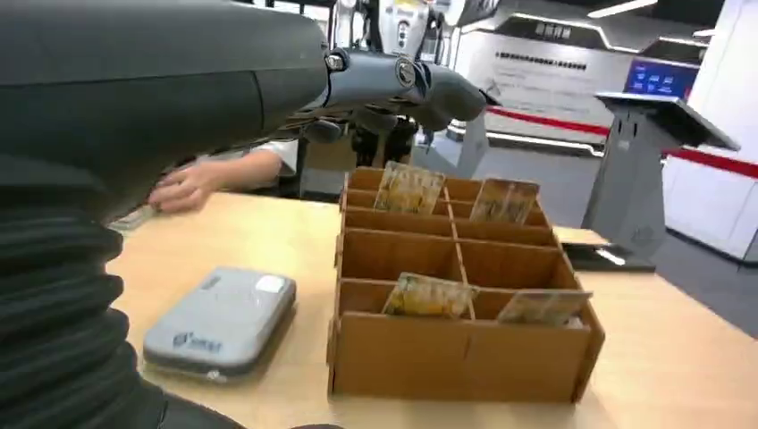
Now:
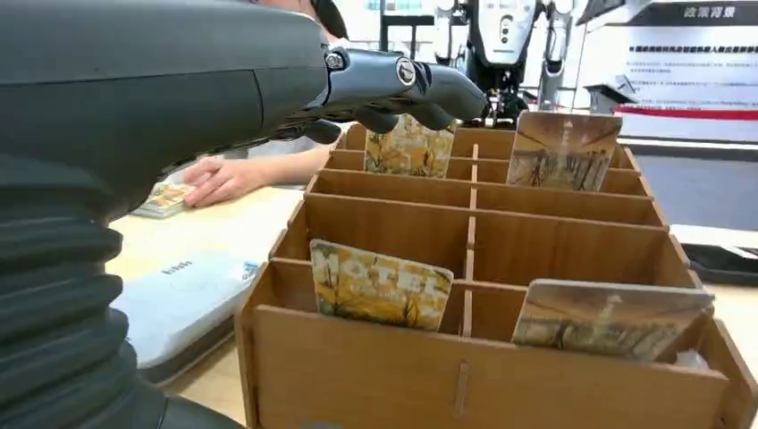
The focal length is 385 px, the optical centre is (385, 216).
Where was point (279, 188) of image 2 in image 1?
[226, 192]
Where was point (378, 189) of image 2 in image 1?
[388, 222]
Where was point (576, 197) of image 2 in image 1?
[513, 229]
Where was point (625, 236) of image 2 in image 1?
[539, 254]
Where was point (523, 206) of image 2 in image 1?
[481, 234]
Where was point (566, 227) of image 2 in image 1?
[509, 250]
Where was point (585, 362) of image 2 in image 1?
[533, 328]
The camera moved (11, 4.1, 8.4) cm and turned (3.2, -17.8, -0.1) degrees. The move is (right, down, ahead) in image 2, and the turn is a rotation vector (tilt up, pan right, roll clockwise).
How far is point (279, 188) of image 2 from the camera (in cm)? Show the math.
Same point in image 1: (226, 192)
Lens distortion: small
Without the rotation = (226, 192) rotated by (-3.2, 17.8, 0.1) degrees = (354, 215)
Parallax in x = 354 − 279 = 75 px
Pixels from centre = 354 − 385 = -31 px
Depth = (focal length × move right − pixels from centre × move ahead) ÷ parallax = (385 × 11 − (-31) × 8.4) ÷ 75 = (4235 − (-260.4)) ÷ 75 = 4495.4 ÷ 75 = 59.9 cm
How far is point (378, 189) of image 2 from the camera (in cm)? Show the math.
Same point in image 1: (388, 222)
Lens distortion: small
Without the rotation = (388, 222) rotated by (-3.2, 17.8, 0.1) degrees = (512, 245)
Parallax in x = 512 − 378 = 134 px
Pixels from centre = 512 − 385 = 127 px
Depth = (focal length × move right − pixels from centre × move ahead) ÷ parallax = (385 × 11 − 127 × 8.4) ÷ 134 = (4235 − 1066.8) ÷ 134 = 3168.2 ÷ 134 = 23.6 cm
